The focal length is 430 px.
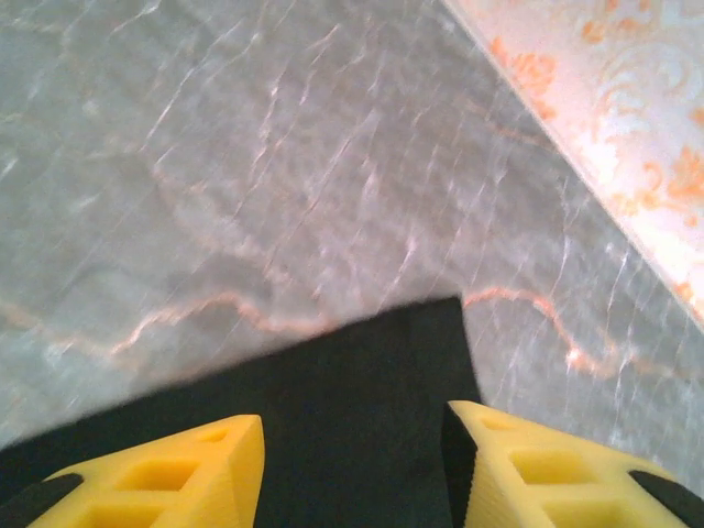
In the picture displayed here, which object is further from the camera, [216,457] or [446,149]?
[446,149]

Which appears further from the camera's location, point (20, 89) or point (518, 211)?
point (518, 211)

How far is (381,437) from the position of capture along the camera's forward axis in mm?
143

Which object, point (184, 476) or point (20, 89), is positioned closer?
point (184, 476)

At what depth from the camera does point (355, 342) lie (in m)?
0.143

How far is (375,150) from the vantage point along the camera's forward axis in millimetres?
148

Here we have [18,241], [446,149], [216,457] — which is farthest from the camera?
[446,149]

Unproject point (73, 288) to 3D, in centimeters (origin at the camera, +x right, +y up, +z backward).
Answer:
(-7.8, -0.7, -12.2)

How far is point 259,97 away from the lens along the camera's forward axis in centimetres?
13.9

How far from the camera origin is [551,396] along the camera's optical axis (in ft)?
0.532

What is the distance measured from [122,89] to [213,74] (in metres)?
0.027

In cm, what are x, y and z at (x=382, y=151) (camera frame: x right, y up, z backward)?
(1.2, 3.9, -14.9)

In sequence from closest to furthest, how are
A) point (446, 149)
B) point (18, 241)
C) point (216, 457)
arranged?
1. point (216, 457)
2. point (18, 241)
3. point (446, 149)

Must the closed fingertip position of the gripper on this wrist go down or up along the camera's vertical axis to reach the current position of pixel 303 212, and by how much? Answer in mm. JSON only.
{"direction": "up", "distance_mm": 52}

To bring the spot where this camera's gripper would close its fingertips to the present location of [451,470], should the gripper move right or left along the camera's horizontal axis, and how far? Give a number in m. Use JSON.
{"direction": "right", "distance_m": 0.020}

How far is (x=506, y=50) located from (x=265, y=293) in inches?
5.10

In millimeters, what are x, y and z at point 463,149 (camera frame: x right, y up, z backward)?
(43, 42, -158)

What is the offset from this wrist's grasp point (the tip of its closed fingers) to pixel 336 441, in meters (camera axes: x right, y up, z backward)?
(-0.005, -0.022, -0.046)

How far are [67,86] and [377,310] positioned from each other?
0.378ft

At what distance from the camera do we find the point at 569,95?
0.167m

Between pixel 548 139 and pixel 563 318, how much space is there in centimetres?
7.0

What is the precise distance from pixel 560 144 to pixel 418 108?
62mm

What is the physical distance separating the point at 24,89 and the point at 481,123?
0.480ft

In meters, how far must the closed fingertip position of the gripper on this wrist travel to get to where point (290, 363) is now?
0.047

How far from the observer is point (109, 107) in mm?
127

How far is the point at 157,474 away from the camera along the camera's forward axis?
7.3cm

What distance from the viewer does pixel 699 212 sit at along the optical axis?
0.547 feet
